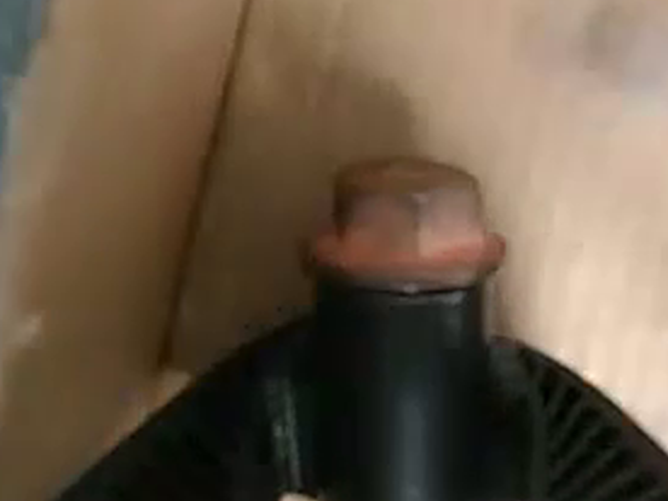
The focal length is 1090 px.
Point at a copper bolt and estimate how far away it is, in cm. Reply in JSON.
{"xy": [410, 226], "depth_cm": 10.1}
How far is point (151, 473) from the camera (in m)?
0.097
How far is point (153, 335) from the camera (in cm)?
12.4
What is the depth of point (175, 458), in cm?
9.9
